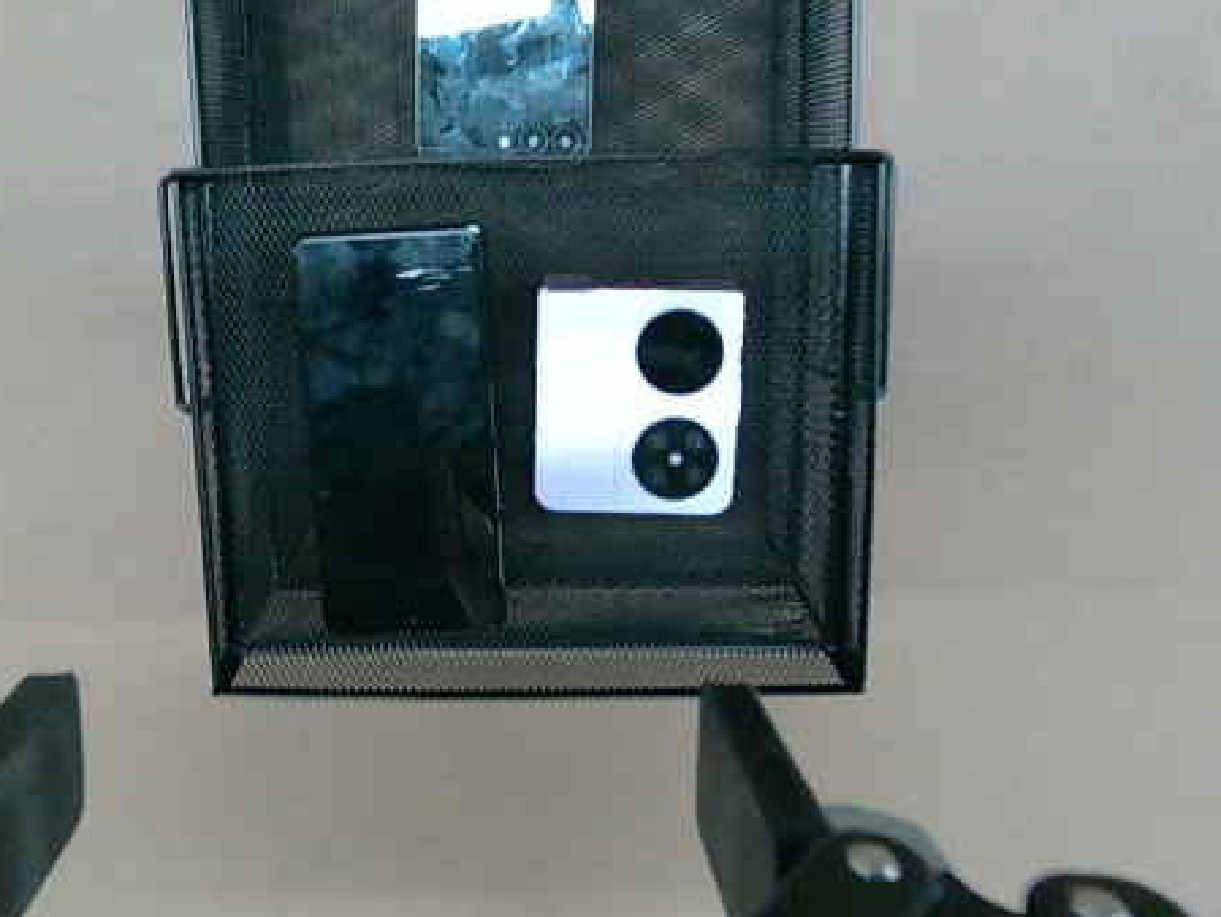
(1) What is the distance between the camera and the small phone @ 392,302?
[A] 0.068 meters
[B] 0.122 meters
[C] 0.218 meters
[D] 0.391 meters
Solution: D
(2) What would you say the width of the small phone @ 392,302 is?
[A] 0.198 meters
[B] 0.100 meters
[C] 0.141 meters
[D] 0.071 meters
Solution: D
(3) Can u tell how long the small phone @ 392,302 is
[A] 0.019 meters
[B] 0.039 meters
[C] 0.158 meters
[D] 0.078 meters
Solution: C
